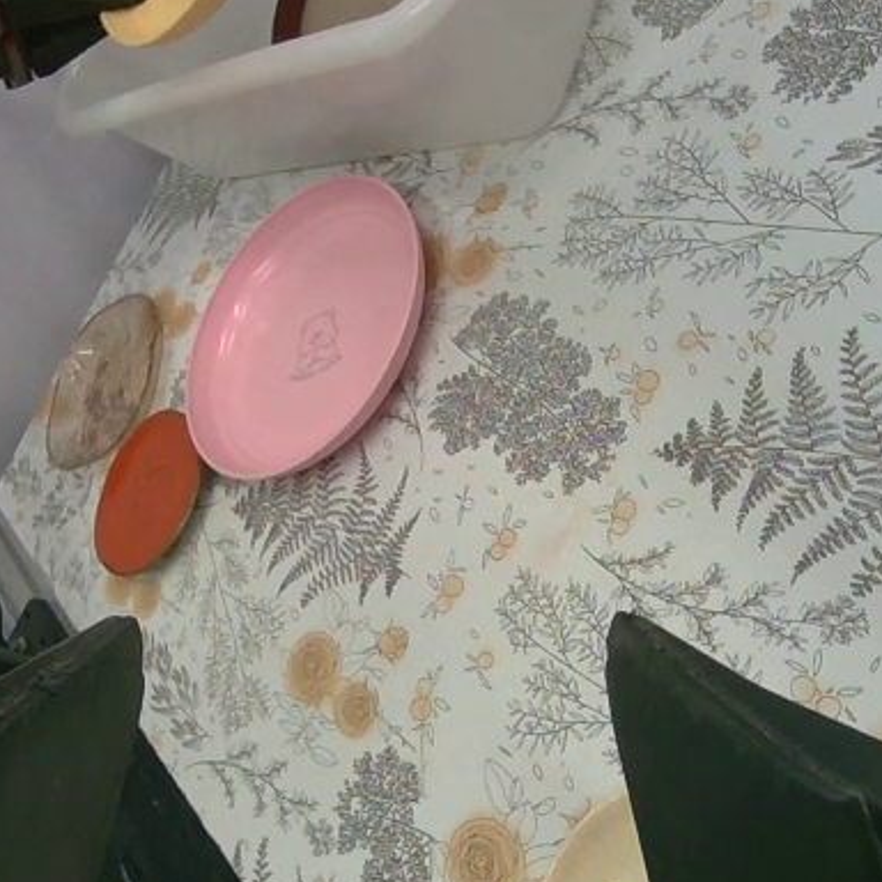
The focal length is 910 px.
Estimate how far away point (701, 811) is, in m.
0.105
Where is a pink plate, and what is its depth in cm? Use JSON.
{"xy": [306, 334], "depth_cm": 57.1}
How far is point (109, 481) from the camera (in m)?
0.658
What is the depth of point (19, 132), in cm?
74.5
